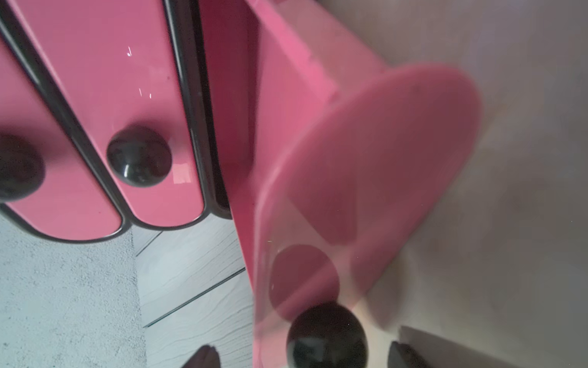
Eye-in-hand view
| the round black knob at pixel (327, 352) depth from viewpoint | 7.7cm |
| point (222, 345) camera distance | 48.4cm |
